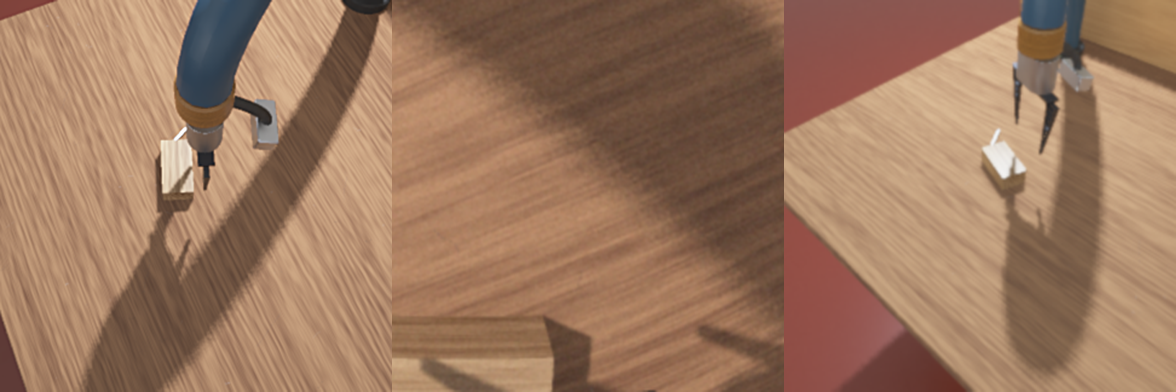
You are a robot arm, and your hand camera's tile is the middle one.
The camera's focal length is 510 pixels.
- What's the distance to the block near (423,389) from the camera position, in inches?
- 5.8 in
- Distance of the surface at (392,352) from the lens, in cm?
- 14.5 cm
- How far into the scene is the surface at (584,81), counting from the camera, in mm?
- 166 mm
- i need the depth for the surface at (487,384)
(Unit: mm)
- 150 mm
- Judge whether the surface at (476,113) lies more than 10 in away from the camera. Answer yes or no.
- No
